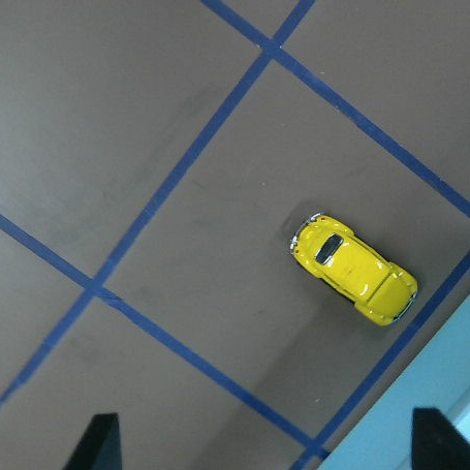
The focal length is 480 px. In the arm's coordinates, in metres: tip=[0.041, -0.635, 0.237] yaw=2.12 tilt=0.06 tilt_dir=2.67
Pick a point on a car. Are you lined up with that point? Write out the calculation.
Car: at (324, 247)
Going straight down, the gripper lands at: (228, 293)
Error right in the image ≈ 0.074 m
Error up in the image ≈ 0.039 m
Image right, in the arm's axes = (cos(yaw), sin(yaw)) = (cos(2.12), sin(2.12)) = (-0.522, 0.853)
Image up, in the arm's axes = (-sin(yaw), cos(yaw)) = (-0.853, -0.522)
Move = error right * image right + error up * image up = 0.074 * (-0.522, 0.853) + 0.039 * (-0.853, -0.522) = (-0.072, 0.043) m
New position = tip + move = (0.041, -0.635) + (-0.072, 0.043) = (-0.031, -0.592) m
Distance to move = sqrt((-0.072)^2 + 0.043^2) = 0.084 m
Lined up (within 0.02 m)? 0.084 >= 0.02, so no
